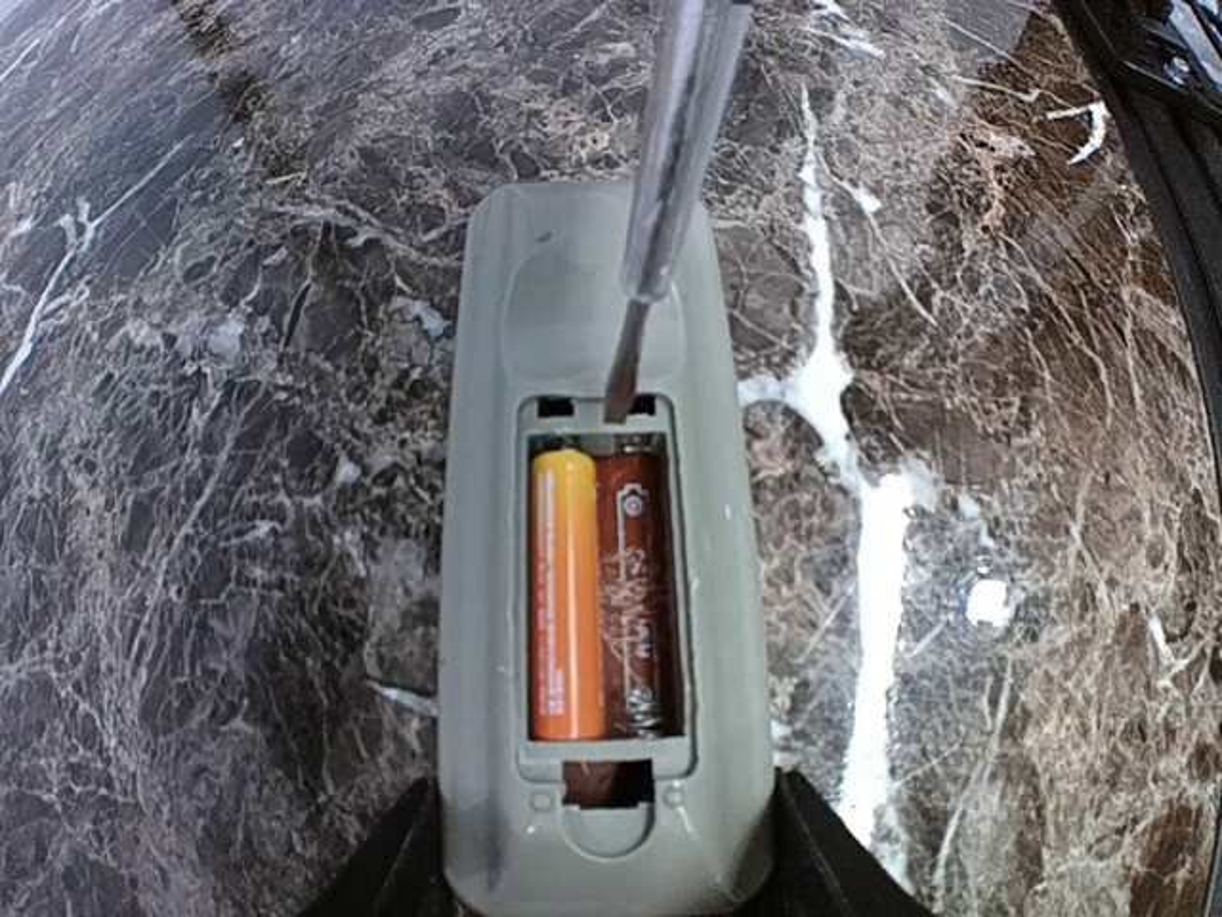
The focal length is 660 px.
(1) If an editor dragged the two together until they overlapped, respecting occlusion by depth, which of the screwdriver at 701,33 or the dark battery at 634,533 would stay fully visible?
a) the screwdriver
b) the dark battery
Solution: a
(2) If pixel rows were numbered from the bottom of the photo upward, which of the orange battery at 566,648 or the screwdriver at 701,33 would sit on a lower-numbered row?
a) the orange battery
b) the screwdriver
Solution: a
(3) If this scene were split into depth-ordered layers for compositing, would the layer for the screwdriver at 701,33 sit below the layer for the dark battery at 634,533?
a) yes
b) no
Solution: b
